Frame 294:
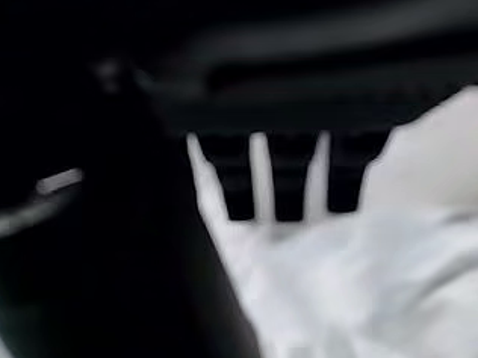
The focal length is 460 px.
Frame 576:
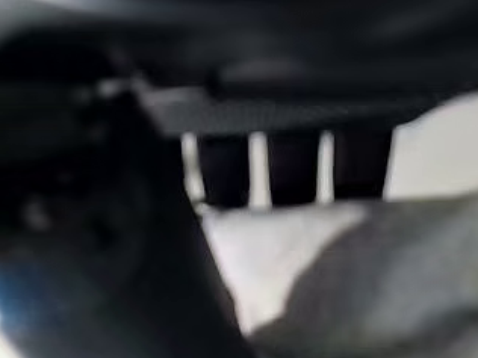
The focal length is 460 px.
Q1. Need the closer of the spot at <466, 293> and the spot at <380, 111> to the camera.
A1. The spot at <380, 111>, I think.

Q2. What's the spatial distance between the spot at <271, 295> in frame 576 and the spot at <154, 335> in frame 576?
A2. 4.7 cm or so.

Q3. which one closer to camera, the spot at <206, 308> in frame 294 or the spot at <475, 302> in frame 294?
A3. The spot at <206, 308> in frame 294 is closest.

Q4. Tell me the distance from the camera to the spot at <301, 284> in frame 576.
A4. Maybe 10.3 cm.

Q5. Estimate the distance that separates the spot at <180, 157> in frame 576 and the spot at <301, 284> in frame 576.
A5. Approximately 5.1 cm.

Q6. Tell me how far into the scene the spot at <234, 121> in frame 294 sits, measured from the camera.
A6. I'd say 6.8 cm.

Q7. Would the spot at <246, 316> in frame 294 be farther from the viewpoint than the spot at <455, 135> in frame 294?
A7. no

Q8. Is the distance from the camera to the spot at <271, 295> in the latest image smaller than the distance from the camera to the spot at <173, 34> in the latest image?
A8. no

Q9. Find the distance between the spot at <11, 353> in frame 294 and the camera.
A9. The camera is 6.0 cm from the spot at <11, 353> in frame 294.

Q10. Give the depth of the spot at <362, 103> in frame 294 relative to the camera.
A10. It's about 6.6 cm away.

